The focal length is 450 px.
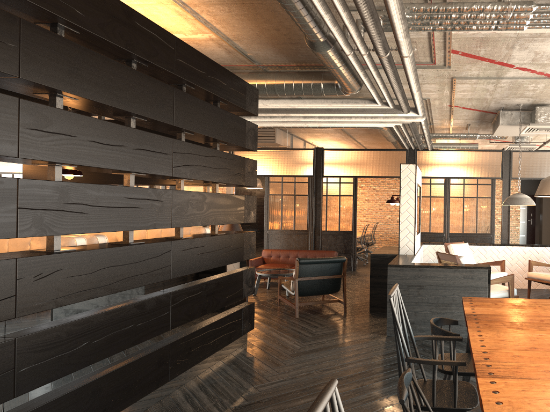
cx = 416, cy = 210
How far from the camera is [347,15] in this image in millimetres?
2931

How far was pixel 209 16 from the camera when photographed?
3.84m

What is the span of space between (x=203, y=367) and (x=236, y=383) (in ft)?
1.53

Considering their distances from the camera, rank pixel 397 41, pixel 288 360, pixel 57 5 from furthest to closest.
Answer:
pixel 288 360
pixel 397 41
pixel 57 5

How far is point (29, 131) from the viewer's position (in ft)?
7.23

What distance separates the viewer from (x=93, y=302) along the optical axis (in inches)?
106

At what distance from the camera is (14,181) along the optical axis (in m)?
2.13

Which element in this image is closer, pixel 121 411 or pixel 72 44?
pixel 72 44

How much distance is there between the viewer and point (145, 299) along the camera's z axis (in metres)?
3.10

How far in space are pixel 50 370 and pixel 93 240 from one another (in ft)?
3.23

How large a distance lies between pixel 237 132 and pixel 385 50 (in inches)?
71.2

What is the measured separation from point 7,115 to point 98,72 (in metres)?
0.65

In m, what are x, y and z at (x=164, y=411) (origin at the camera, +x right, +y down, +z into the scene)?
(-1.79, 1.43, 3.17)

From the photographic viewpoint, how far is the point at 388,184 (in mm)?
14166

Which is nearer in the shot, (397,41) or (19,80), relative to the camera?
(19,80)

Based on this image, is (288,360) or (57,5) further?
(288,360)

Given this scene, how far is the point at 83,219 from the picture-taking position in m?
2.54

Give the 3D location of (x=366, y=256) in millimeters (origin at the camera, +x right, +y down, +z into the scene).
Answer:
(-1552, 1404, 13724)

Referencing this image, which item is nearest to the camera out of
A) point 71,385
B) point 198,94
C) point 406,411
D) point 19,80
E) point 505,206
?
point 406,411

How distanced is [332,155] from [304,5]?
6.52 metres

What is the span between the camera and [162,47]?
10.5 feet

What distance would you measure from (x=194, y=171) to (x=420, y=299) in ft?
8.94

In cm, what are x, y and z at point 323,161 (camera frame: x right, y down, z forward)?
(-198, -104, 943)
